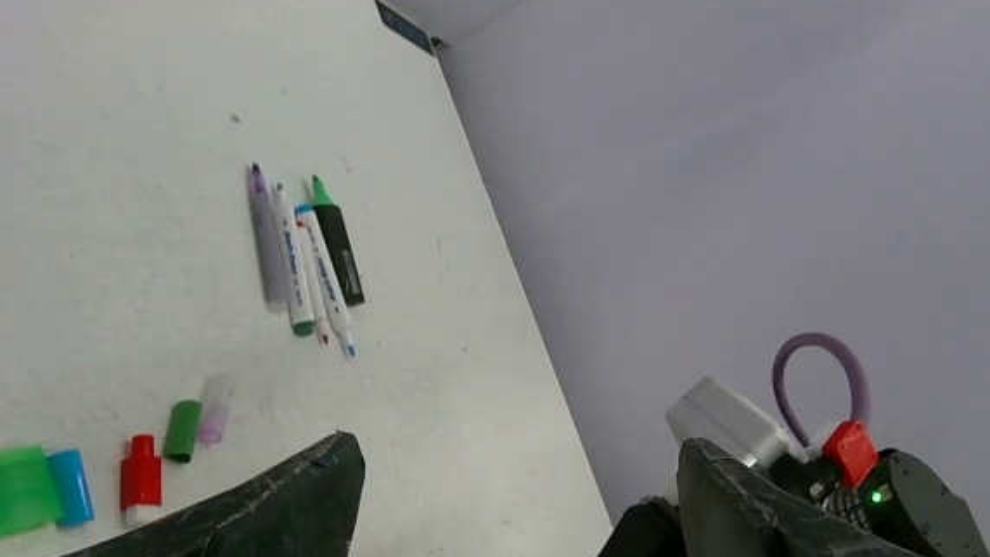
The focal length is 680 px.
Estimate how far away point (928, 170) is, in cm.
69.8
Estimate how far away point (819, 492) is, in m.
0.23
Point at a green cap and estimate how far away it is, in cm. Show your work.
Location: (28, 497)
Endpoints: (31, 447), (31, 528)
Span in pixels = 528 - 447 = 81 px
Actual span ~ 3.2 cm
Depth = focal length * actual span / span in pixels = 680 * 3.2 / 81 = 26.9 cm
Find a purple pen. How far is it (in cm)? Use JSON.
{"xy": [267, 239], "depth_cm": 43.7}
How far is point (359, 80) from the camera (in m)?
0.62
